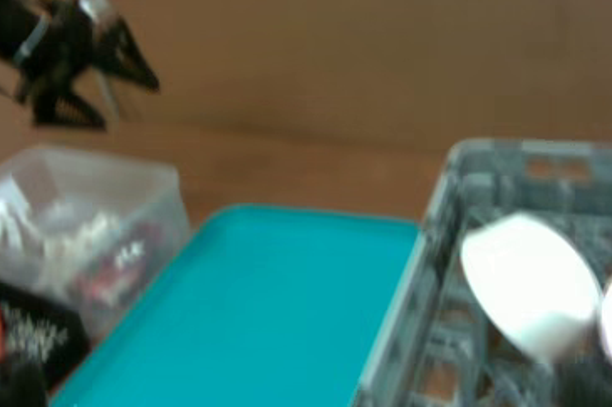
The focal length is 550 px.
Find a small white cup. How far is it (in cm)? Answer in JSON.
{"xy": [532, 280], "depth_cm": 39.5}
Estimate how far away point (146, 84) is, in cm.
54.8
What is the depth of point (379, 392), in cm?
39.5
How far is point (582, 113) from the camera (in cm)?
64.7
